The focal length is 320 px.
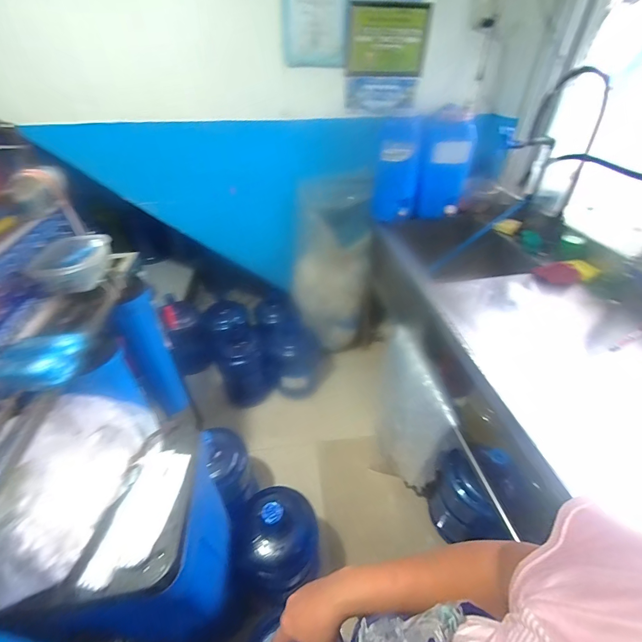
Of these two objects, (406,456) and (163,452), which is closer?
(163,452)

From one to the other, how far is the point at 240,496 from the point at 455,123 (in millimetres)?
1560

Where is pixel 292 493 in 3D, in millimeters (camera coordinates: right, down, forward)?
(-91, 547, 1031)

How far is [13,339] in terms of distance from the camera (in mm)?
624

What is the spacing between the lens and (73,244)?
2.448ft

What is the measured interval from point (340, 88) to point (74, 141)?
1.125 meters

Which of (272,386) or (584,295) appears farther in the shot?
(272,386)

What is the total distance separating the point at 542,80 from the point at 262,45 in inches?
44.67

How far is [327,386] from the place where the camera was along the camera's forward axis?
184.5 cm

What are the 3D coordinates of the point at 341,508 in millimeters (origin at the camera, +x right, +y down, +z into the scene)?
(83, 766, 1327)

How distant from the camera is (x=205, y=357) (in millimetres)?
1851

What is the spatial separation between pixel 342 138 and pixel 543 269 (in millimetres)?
980

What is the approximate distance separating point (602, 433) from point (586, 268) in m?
0.506

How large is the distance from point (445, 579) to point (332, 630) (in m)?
0.150

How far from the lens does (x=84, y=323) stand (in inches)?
27.57

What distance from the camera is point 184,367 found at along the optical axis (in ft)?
5.982

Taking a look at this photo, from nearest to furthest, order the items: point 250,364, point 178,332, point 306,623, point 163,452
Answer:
point 306,623 → point 163,452 → point 250,364 → point 178,332

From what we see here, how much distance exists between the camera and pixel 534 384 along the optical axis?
106.1cm

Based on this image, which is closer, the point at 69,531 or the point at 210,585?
the point at 69,531

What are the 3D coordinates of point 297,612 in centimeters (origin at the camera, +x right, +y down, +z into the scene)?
(-3.0, 37.1, 41.2)

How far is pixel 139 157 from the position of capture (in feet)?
4.979

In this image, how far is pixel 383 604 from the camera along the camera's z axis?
381mm

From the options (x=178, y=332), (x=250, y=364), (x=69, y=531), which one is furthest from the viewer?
(x=178, y=332)
